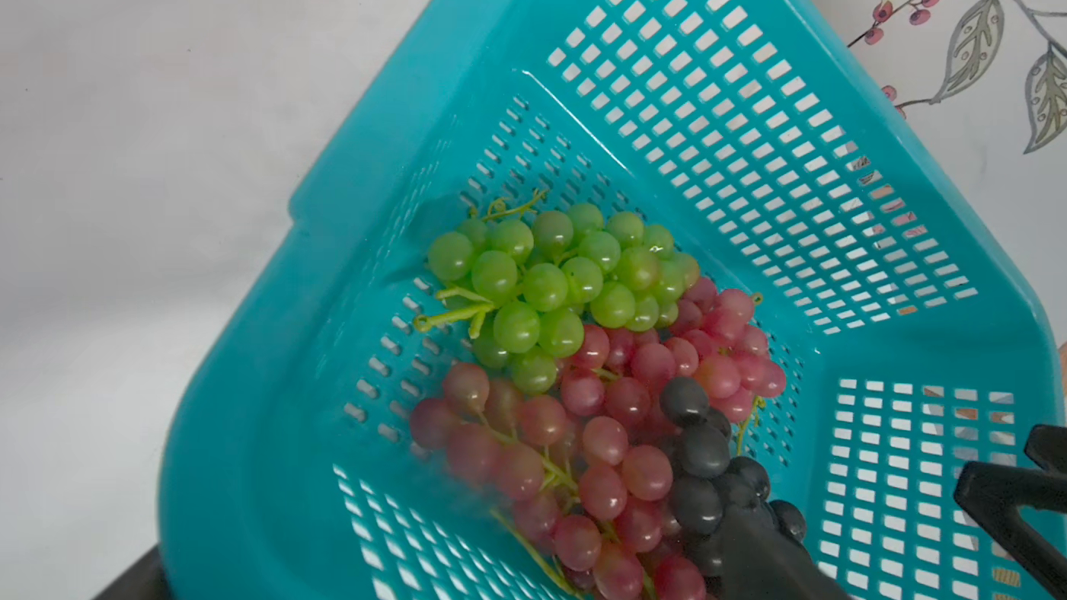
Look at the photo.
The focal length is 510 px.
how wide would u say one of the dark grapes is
0.8 inches
